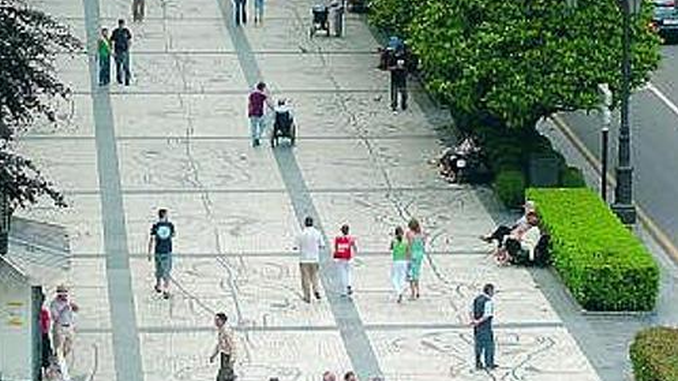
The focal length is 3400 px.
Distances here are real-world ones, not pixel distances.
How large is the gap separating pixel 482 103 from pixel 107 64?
43.6ft

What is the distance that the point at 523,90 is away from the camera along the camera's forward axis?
68444 millimetres

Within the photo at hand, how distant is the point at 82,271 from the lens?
61.4m

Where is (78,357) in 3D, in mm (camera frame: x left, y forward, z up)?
(4263, 55590, -2724)

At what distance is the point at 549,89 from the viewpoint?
68454 mm

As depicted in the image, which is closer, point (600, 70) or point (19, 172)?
point (19, 172)

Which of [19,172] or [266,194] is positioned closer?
[19,172]

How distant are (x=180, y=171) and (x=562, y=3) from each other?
861 cm

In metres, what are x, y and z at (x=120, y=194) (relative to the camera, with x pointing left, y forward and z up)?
(4.37, 68.06, -0.08)

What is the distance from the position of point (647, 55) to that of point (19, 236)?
64.3ft

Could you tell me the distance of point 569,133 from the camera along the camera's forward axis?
7705cm

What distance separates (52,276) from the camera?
52911 millimetres

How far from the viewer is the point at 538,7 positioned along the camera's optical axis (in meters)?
69.4

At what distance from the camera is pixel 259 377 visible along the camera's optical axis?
2139 inches

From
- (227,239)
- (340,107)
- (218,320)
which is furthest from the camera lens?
(340,107)

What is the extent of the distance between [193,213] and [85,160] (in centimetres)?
557

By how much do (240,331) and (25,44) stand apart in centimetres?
614

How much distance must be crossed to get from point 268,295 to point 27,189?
5.74m

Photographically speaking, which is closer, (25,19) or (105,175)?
(25,19)

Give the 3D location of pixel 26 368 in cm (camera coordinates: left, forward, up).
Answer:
(483, 5248, -274)

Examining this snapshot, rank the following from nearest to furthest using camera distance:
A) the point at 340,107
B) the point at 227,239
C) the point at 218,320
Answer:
1. the point at 218,320
2. the point at 227,239
3. the point at 340,107

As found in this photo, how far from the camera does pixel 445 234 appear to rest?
64.8 metres

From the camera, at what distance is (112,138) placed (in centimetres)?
7378
